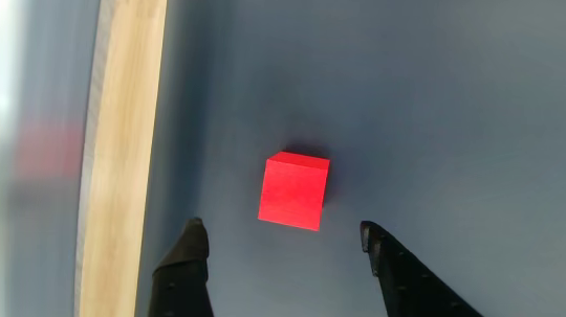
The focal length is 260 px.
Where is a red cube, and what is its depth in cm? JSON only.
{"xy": [294, 190], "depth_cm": 14.5}
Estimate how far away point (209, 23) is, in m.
0.178
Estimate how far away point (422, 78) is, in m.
0.173
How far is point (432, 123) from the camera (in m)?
0.176
